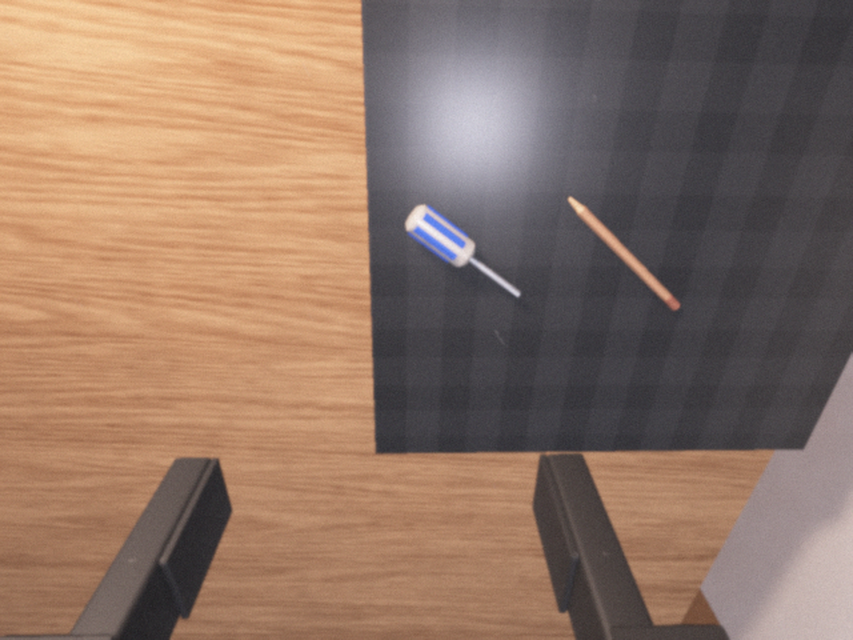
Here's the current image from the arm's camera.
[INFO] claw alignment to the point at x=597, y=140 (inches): right by 5 and up by 2
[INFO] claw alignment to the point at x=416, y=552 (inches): right by 0 and down by 14
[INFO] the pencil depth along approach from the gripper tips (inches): 9
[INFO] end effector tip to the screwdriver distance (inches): 9
